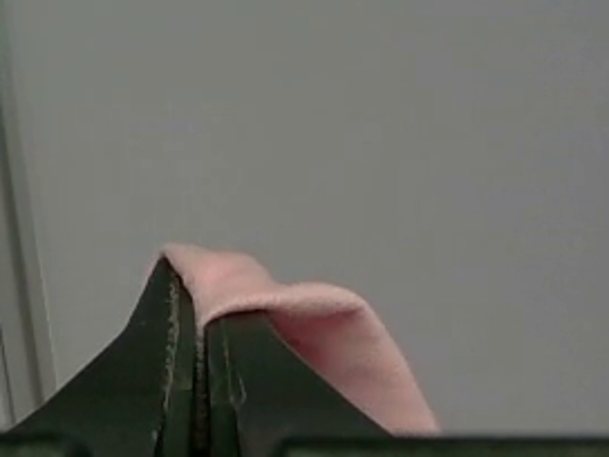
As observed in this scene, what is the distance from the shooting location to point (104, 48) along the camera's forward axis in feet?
1.71

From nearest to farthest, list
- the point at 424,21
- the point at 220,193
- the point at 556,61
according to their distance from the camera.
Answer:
the point at 556,61, the point at 424,21, the point at 220,193

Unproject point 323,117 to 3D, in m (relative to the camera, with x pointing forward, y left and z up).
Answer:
(0.422, -0.008, 0.054)

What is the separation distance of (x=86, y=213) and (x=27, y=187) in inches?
2.58

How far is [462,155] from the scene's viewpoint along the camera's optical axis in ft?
1.25

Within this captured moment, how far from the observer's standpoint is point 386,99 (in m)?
0.40

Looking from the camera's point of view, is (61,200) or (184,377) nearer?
(184,377)

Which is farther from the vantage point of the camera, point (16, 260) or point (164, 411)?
point (16, 260)

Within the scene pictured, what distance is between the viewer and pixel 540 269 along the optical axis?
367 millimetres

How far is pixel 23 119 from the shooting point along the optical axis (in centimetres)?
58.9

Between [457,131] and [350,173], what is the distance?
0.198ft

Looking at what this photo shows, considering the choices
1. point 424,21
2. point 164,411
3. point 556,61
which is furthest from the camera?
point 424,21

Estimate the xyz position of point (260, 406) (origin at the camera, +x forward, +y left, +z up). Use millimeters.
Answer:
(88, 4, -17)

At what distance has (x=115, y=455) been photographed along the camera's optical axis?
0.238 ft

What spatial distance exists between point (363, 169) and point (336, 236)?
0.121 feet

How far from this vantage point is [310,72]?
0.42 metres

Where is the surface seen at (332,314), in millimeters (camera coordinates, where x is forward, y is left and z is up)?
(137, -4, -13)

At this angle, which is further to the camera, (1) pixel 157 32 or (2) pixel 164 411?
(1) pixel 157 32

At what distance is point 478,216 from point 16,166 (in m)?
0.34

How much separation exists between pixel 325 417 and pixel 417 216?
0.32 metres

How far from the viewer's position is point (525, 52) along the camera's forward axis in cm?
35.4

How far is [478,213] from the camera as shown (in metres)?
0.38

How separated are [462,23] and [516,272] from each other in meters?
0.10
